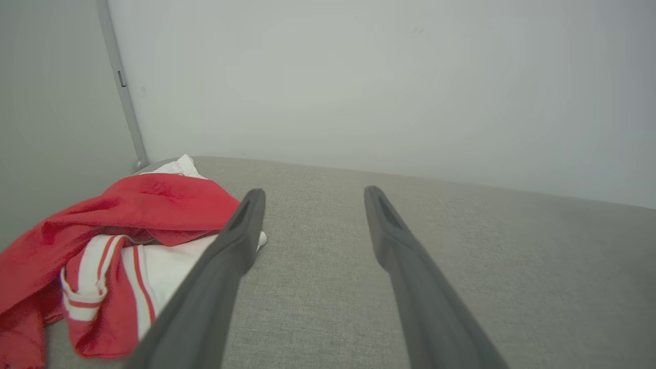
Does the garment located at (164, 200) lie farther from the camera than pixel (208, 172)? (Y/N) N.
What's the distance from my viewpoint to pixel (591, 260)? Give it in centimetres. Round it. Approx. 29 centimetres.
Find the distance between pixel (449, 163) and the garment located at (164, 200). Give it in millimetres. Approx. 606 millimetres.
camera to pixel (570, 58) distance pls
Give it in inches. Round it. Approx. 20 inches.
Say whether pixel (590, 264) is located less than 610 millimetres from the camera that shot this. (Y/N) Y.
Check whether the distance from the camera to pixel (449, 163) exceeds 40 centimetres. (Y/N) Y.
